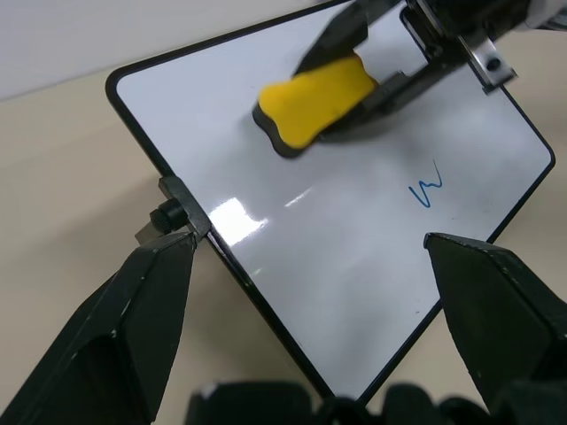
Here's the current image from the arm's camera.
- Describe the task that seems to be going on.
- A robot gripper seems to be wiping a whiteboard with an eraser.
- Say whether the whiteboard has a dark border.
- Yes, it does.
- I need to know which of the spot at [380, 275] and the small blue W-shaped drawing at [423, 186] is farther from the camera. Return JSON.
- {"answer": "small blue W-shaped drawing at [423, 186]"}
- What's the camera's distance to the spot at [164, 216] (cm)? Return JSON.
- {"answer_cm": 15.4}
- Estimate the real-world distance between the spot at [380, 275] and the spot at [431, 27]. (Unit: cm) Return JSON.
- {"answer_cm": 12.9}
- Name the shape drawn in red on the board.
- The mark is blue, not red; it's a squiggle.
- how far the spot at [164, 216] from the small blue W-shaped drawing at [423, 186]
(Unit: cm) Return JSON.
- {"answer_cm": 15.9}
